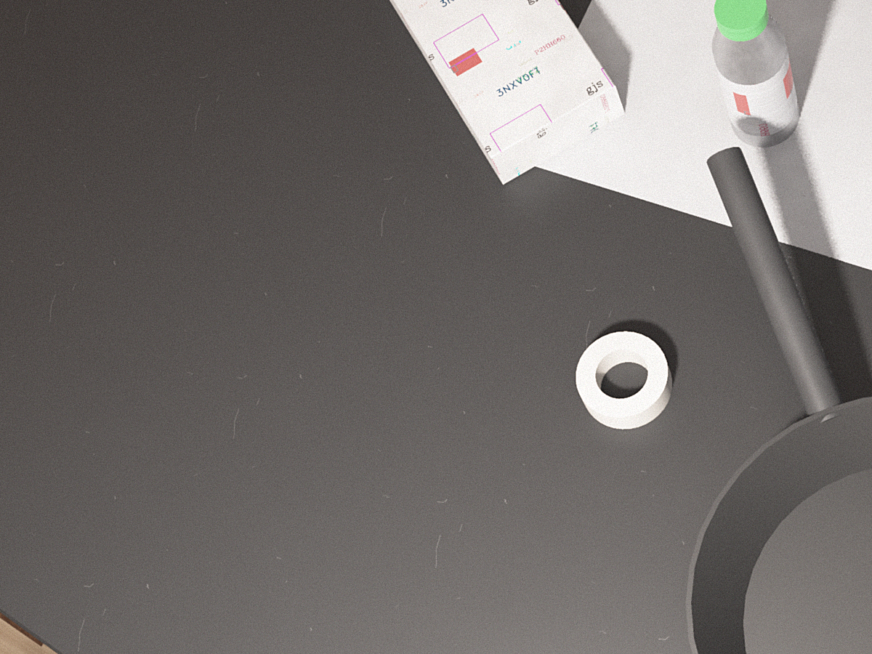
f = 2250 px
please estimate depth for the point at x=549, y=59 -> 1.42m
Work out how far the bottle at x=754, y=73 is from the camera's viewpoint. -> 1.32m
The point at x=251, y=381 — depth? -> 1.42m
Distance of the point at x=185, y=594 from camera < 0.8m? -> no
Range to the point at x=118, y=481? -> 1.41m
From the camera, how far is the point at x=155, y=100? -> 1.52m
